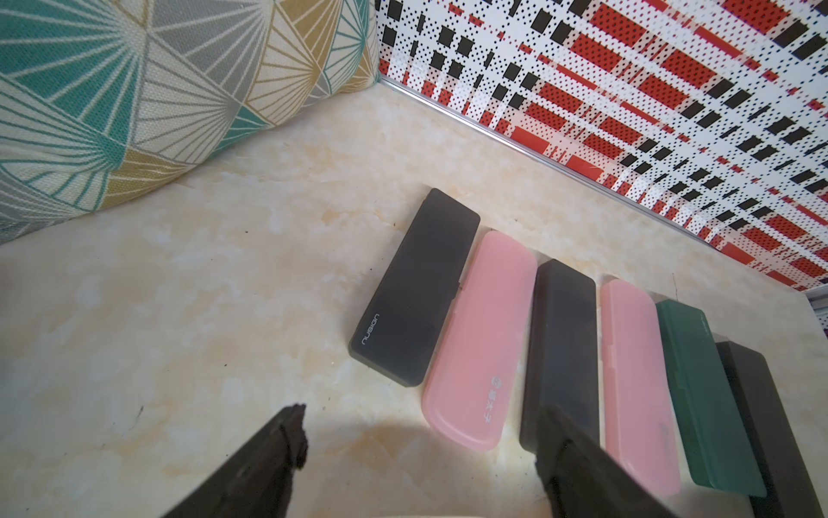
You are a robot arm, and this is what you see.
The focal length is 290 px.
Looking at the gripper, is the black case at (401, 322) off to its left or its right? left
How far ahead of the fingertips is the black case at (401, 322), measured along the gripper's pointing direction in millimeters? 142
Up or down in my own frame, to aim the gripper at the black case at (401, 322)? down
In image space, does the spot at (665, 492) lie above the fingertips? no
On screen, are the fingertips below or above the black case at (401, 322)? below
